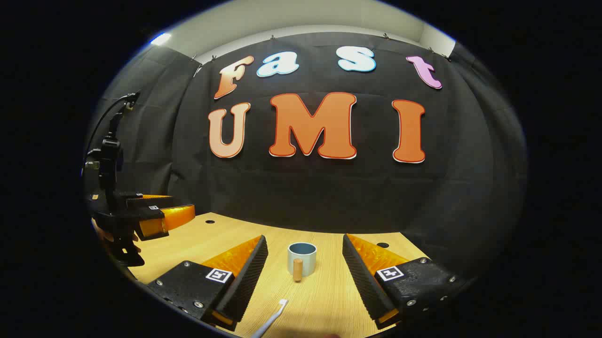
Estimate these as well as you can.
How far does the camera sit from the point at (316, 285)? I need it in m. A rough figure will do.
0.26 metres
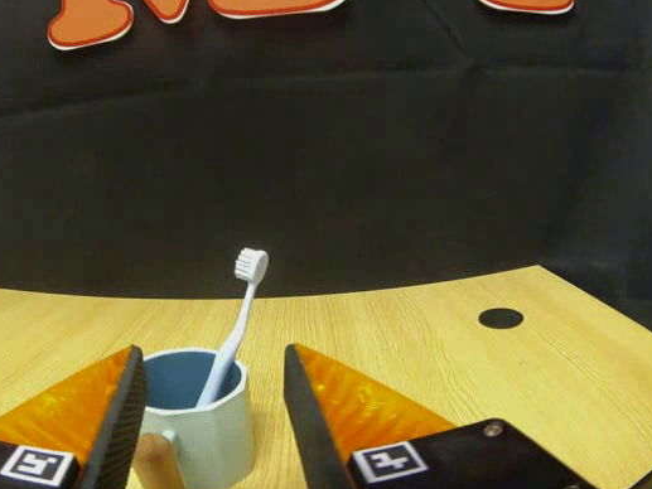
How far does the camera sit from the point at (435, 444)? I need it in m. A rough figure will do.
0.09 metres
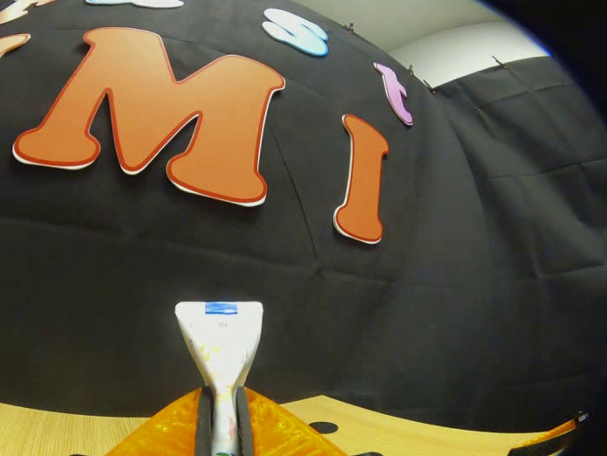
How far does the camera sit from the toothpaste at (221, 339)? I need it in m. A rough figure will do.
0.12 metres
